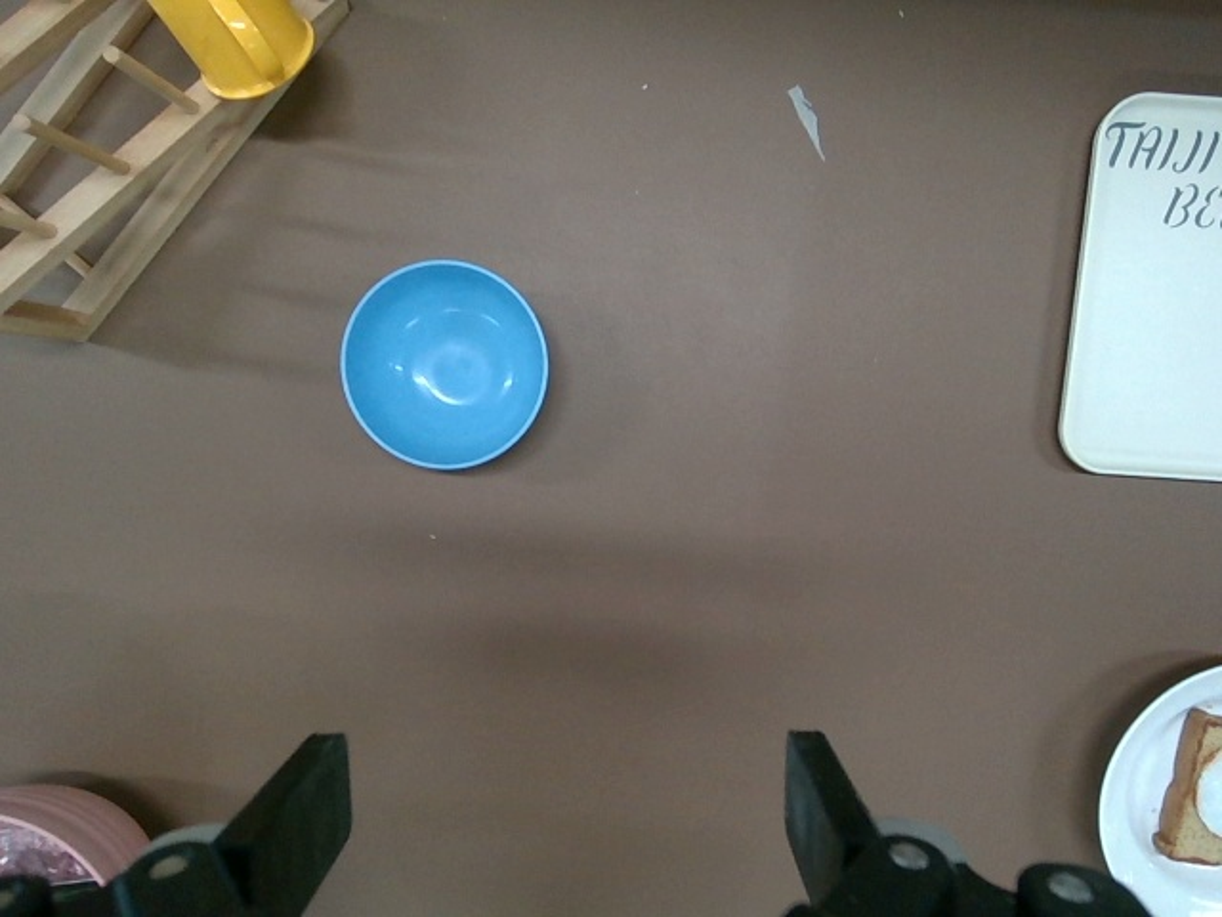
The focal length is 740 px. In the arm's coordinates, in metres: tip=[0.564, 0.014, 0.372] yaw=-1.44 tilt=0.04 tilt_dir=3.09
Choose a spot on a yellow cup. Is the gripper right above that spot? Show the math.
Yellow cup: at (249, 46)
Going straight down, the gripper lands at: (607, 486)
Gap right in the image ≈ -0.194 m
Gap up in the image ≈ 0.267 m
Image right, in the arm's axes = (cos(yaw), sin(yaw)) = (cos(-1.44), sin(-1.44)) = (0.130, -0.991)
Image up, in the arm's axes = (-sin(yaw), cos(yaw)) = (0.991, 0.130)
Move = gap right × image right + gap up × image up = -0.194 × (0.130, -0.991) + 0.267 × (0.991, 0.130) = (0.239, 0.227) m
Target = tip + move = (0.564, 0.014) + (0.239, 0.227) = (0.803, 0.241) m
Length of the move = √(0.239² + 0.227²) = 0.330 m
Lined up (within 0.02 m)? 0.330 ≥ 0.02, so no
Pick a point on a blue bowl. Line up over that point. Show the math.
Blue bowl: at (443, 358)
Going straight down, the gripper lands at: (607, 486)
Gap right in the image ≈ -0.112 m
Gap up in the image ≈ 0.094 m
Image right, in the arm's axes = (cos(yaw), sin(yaw)) = (cos(-1.44), sin(-1.44)) = (0.130, -0.991)
Image up, in the arm's axes = (-sin(yaw), cos(yaw)) = (0.991, 0.130)
Move = gap right × image right + gap up × image up = -0.112 × (0.130, -0.991) + 0.094 × (0.991, 0.130) = (0.079, 0.123) m
Target = tip + move = (0.564, 0.014) + (0.079, 0.123) = (0.643, 0.137) m
Length of the move = √(0.079² + 0.123²) = 0.146 m
Lined up to begin with (within 0.02 m)? 0.146 ≥ 0.02, so no
